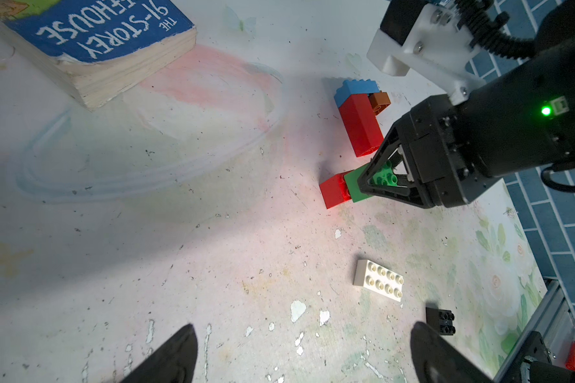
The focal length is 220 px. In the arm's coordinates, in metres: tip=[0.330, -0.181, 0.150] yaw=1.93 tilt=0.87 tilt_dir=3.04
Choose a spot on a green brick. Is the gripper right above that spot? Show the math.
Green brick: pixel (355, 189)
Spot straight below the gripper: (238, 295)
Gap right in the image ≈ 0.107 m
Gap up in the image ≈ 0.102 m
Image right, in the arm's axes = (cos(yaw), sin(yaw)) = (cos(1.93), sin(1.93)) = (-0.352, 0.936)
Image up, in the arm's axes = (-sin(yaw), cos(yaw)) = (-0.936, -0.352)
Move = gap right × image right + gap up × image up = 0.107 × (-0.352, 0.936) + 0.102 × (-0.936, -0.352) = (-0.133, 0.064) m
Goal = tip + move = (0.330, -0.181) + (-0.133, 0.064) = (0.197, -0.117) m
Distance to move = √((-0.133)² + 0.064²) = 0.148 m
Lined up (within 0.02 m)? 0.148 ≥ 0.02, so no
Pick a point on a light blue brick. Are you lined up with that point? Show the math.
Light blue brick: pixel (358, 89)
Spot straight below the gripper: (238, 295)
Gap right in the image ≈ 0.141 m
Gap up in the image ≈ 0.256 m
Image right, in the arm's axes = (cos(yaw), sin(yaw)) = (cos(1.93), sin(1.93)) = (-0.352, 0.936)
Image up, in the arm's axes = (-sin(yaw), cos(yaw)) = (-0.936, -0.352)
Move = gap right × image right + gap up × image up = 0.141 × (-0.352, 0.936) + 0.256 × (-0.936, -0.352) = (-0.289, 0.042) m
Goal = tip + move = (0.330, -0.181) + (-0.289, 0.042) = (0.041, -0.139) m
Distance to move = √((-0.289)² + 0.042²) = 0.292 m
Lined up (within 0.02 m)? 0.292 ≥ 0.02, so no
